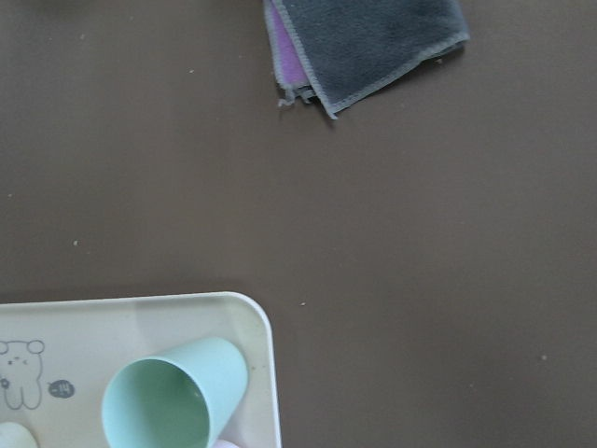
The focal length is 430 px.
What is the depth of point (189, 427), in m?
0.314
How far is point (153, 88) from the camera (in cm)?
34.9
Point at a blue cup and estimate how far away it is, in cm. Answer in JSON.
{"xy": [198, 378], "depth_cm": 26.3}
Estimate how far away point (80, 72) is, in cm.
36.7
